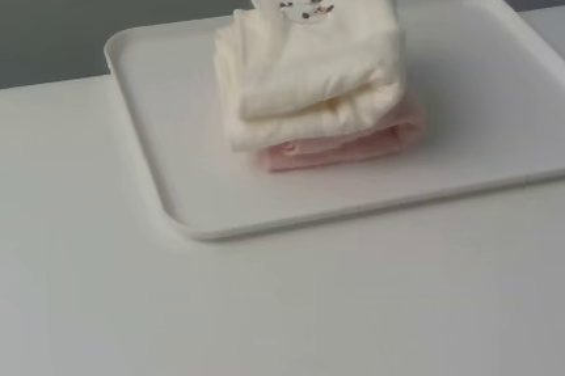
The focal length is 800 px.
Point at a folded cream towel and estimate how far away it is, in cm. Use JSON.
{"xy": [312, 56], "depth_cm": 55.1}
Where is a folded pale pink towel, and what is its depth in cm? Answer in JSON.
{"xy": [345, 147], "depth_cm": 60.3}
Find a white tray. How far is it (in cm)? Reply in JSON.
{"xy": [502, 109], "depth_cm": 66.2}
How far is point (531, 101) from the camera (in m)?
0.67
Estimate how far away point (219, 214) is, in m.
0.57
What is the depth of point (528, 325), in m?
0.51
